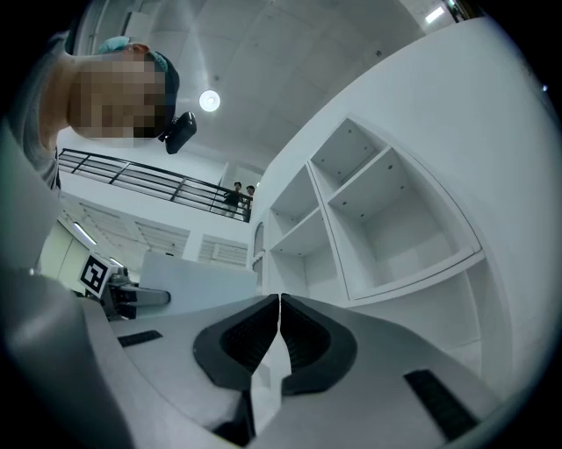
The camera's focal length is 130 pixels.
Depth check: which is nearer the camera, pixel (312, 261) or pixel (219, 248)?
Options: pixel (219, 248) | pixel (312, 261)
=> pixel (312, 261)
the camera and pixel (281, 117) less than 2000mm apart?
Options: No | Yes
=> No
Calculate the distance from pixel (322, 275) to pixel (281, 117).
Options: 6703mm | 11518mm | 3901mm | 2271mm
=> 3901mm
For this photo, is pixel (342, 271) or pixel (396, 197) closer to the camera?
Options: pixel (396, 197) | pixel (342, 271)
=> pixel (342, 271)
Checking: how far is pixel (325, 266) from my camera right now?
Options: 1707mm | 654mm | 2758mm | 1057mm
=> 654mm
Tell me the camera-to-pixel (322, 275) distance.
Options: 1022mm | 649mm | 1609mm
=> 649mm
